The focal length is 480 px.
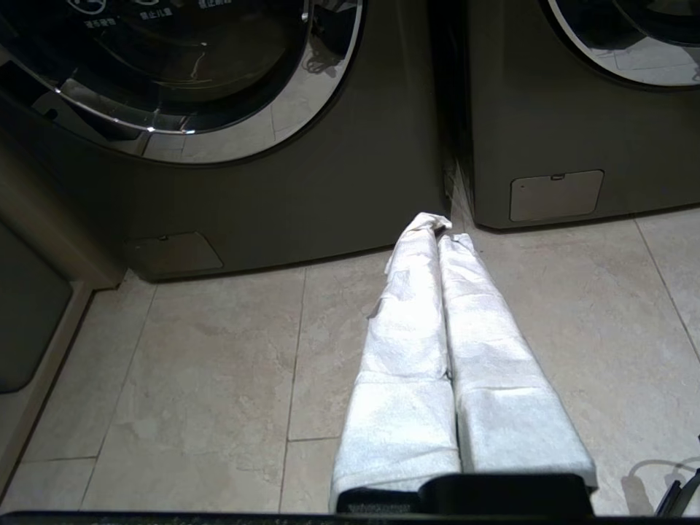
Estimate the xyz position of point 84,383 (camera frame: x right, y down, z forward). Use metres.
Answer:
(-0.502, 0.231, 0.960)

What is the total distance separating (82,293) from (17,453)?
31.8 centimetres

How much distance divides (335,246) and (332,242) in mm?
12

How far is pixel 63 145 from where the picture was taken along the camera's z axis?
0.777 metres

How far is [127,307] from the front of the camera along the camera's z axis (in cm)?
105.4

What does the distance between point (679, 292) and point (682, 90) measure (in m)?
0.334

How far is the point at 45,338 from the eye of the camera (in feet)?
3.168

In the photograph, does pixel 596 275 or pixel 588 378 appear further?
pixel 596 275

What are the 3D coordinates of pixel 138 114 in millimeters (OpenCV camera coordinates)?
(-302, -213, 726)

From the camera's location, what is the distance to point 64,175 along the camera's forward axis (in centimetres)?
82.7

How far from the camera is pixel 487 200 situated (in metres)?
0.891

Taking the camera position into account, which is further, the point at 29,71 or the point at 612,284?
the point at 612,284

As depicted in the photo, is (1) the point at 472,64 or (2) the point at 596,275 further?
(2) the point at 596,275

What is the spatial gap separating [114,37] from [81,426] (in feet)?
2.169

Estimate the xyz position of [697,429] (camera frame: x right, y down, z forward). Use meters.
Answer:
(0.501, 0.242, 0.649)

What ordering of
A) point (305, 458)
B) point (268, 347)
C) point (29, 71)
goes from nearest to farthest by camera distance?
point (29, 71) → point (305, 458) → point (268, 347)

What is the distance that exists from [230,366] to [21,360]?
36.8 centimetres

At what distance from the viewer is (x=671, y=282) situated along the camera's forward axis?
799 millimetres

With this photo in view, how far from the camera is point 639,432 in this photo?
26.22 inches

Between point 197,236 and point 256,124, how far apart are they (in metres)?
0.293

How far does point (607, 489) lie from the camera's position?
634mm

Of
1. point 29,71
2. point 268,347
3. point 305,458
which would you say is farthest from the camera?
point 268,347

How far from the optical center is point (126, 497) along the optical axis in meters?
0.803
